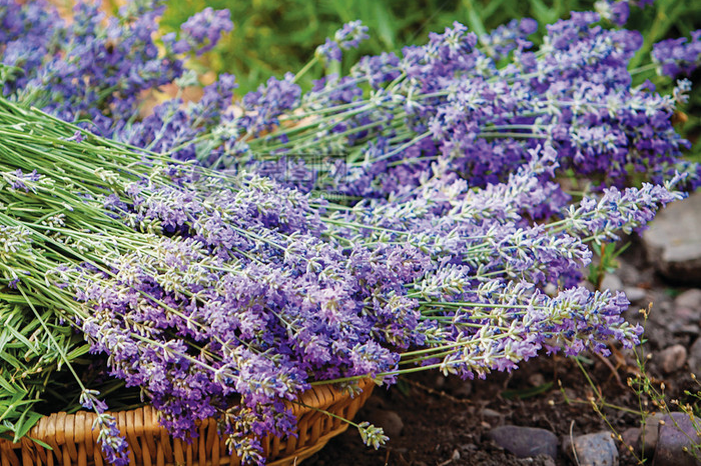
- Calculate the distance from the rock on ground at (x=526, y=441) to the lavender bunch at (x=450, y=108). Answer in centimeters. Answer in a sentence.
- Measured point to point, the rock on ground at (x=526, y=441) and the lavender bunch at (x=450, y=108) are 20.7 cm apart.
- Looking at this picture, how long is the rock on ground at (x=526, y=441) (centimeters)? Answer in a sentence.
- Along its longest axis, the rock on ground at (x=526, y=441) measures 4.2 cm.
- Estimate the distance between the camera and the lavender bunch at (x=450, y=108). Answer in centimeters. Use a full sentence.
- The distance from the camera to the lavender bunch at (x=450, y=108) comes out to 62.8 cm.
